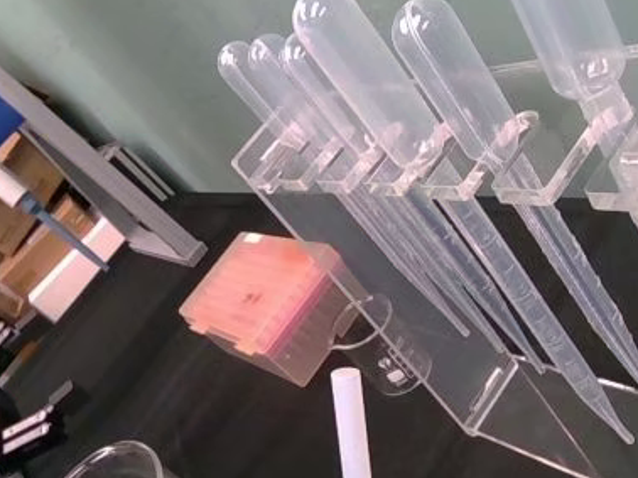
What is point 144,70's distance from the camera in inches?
52.08

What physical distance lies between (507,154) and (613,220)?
253 millimetres

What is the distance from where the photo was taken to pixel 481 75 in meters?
0.147

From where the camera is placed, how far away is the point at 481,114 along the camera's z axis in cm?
15.0

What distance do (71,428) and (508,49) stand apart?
1.901 ft

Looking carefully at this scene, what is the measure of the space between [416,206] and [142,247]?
60.2 cm

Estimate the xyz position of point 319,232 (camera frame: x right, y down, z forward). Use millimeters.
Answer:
(0, -2, 260)

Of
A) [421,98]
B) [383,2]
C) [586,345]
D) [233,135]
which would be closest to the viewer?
[421,98]

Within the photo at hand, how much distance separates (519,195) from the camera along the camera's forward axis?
149 mm

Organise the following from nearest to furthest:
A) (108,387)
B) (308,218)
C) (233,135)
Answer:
(308,218), (108,387), (233,135)

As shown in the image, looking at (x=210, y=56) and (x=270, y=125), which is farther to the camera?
(x=210, y=56)

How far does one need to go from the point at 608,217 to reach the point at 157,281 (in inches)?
18.12

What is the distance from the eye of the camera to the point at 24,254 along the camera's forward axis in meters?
1.708

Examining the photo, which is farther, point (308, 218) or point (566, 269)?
point (308, 218)

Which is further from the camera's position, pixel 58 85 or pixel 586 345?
pixel 58 85

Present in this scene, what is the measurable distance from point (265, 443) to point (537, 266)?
0.198 meters

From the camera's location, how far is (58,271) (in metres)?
1.708

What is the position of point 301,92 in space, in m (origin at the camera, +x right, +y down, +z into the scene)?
(-0.005, -0.039, 0.184)

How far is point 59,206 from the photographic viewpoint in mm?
1761

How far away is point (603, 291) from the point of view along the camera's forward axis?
7.17 inches

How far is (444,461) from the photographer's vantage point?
328mm

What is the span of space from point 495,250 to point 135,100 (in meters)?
1.412

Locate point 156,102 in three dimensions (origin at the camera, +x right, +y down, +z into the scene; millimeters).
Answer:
(-347, -289, 1425)
